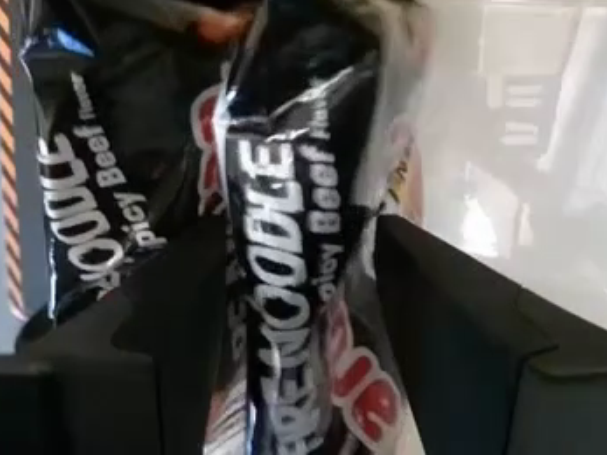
<question>How far sideways must you move the gripper to be aligned with the dark packet seen at (x=296, y=228) (centimetres)? Format: JSON Use signs: + is left.</question>
<answer>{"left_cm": 0.4}</answer>
<question>Which direction, up or down in its own view, must the hand go to point right at the dark packet seen at (x=296, y=228)? Format: JSON</question>
<answer>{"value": "up"}</answer>
